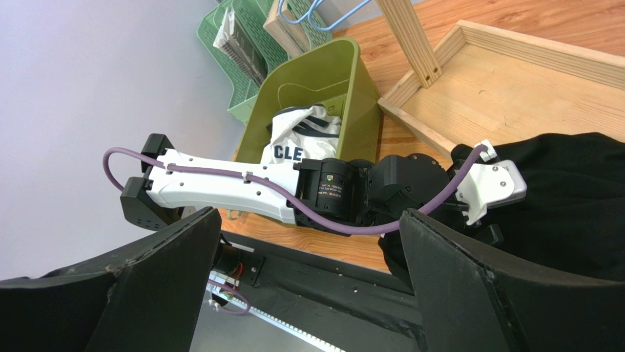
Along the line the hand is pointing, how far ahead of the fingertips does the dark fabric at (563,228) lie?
105 mm
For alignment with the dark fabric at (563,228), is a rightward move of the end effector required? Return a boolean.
true
